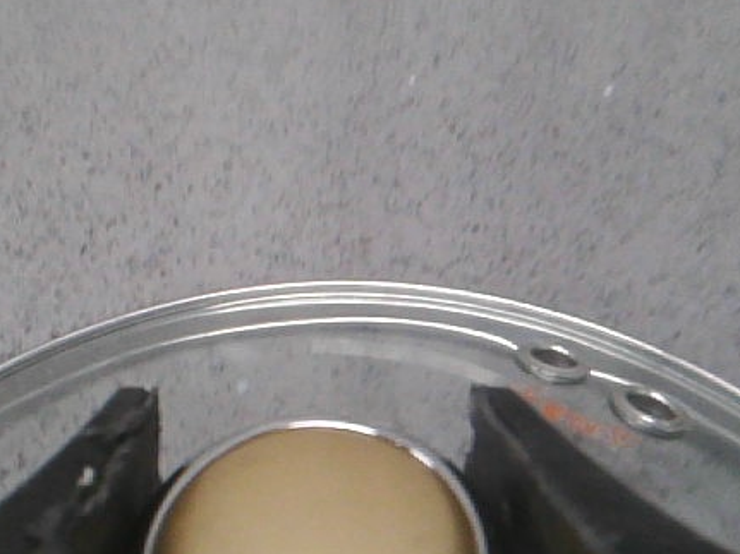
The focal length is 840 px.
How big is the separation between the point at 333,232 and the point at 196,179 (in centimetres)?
5.3

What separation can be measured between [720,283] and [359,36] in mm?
174

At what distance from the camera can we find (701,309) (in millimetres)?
247

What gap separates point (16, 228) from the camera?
0.260m

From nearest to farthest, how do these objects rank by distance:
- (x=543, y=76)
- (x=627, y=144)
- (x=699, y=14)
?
(x=627, y=144)
(x=543, y=76)
(x=699, y=14)

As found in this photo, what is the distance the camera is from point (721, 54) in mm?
346

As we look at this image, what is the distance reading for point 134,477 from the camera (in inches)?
3.76

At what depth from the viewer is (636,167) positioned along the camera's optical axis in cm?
29.2

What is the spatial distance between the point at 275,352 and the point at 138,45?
0.576ft

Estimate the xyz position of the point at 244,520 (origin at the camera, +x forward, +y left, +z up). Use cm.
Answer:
(9.9, 1.5, -2.8)

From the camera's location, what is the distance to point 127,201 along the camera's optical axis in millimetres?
271

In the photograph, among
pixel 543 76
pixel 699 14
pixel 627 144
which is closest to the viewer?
pixel 627 144

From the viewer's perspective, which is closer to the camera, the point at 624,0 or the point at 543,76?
the point at 543,76

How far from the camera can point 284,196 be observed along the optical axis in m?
0.276

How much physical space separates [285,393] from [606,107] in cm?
17.3

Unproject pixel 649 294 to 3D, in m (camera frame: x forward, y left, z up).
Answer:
(0.250, -0.080, -0.005)

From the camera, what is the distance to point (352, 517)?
10.0 centimetres

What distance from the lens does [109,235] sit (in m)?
0.259

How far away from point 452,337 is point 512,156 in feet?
0.304

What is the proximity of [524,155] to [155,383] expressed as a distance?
0.151 metres

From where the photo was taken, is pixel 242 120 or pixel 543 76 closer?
pixel 242 120

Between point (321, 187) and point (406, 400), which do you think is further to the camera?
point (321, 187)

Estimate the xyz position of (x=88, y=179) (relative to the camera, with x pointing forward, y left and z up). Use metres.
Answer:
(0.278, 0.095, 0.033)
